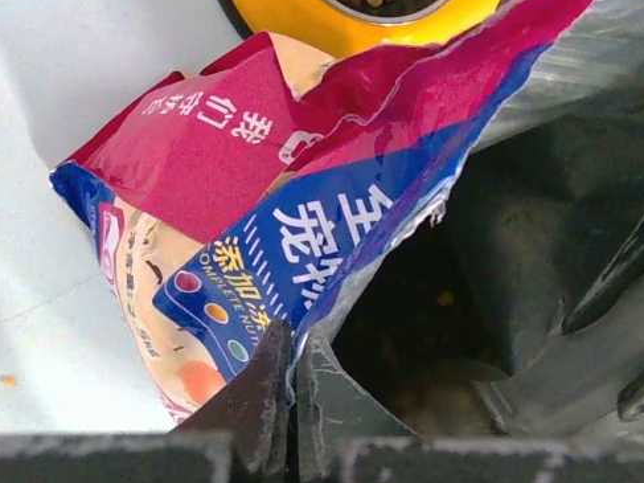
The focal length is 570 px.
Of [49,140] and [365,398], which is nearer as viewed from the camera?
[365,398]

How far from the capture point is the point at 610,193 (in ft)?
0.620

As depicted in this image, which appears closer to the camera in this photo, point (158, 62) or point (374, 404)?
point (374, 404)

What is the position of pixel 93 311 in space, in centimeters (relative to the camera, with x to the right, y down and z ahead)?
(-14.9, 4.6, 36.3)

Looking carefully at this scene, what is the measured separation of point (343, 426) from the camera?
0.262 feet

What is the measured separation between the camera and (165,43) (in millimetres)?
365

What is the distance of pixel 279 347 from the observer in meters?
0.119

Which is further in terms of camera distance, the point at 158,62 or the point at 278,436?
the point at 158,62

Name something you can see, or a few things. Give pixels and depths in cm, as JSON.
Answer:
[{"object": "stray crumb", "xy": [8, 377], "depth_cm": 34.9}]

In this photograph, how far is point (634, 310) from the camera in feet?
0.537

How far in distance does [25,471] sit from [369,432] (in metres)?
0.055

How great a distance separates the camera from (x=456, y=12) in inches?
15.18

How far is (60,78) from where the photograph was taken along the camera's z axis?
1.136 feet

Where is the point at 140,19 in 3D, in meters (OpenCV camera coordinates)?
(-0.115, -0.140, 0.359)

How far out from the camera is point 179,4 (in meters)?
0.367

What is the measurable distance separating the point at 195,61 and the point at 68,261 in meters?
0.153

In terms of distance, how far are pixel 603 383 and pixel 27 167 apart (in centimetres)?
32.9

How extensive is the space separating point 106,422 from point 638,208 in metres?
0.336
